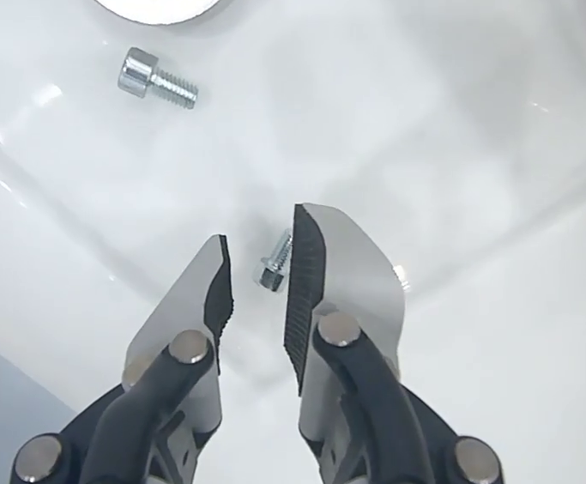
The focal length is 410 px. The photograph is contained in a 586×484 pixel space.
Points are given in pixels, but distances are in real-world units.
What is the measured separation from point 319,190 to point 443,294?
0.066 m

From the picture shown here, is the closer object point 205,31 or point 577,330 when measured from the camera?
point 205,31

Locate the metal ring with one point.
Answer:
[148, 6]

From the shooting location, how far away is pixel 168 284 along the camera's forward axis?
0.166m

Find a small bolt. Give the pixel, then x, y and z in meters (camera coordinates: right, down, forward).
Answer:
(275, 264), at (-0.007, 0.009, 0.159)

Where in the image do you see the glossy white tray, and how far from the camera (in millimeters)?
(510, 111), 129 millimeters

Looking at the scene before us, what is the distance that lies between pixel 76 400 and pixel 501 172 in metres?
0.208

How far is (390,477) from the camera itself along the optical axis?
0.214 feet

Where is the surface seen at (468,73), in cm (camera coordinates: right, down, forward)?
(5.4, -5.1, 12.3)

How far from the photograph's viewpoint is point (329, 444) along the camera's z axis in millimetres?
88

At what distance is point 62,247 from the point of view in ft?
0.518

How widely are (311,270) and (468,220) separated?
7.5cm

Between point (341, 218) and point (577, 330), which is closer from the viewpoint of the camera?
point (341, 218)

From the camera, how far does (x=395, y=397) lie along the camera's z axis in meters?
0.076

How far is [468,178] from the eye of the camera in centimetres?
14.1

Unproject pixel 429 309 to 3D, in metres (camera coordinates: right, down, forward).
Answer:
(0.054, 0.027, 0.169)

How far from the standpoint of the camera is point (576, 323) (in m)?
0.171

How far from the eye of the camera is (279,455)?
215 mm

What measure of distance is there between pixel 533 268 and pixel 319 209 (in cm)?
9.5

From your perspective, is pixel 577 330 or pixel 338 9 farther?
pixel 577 330
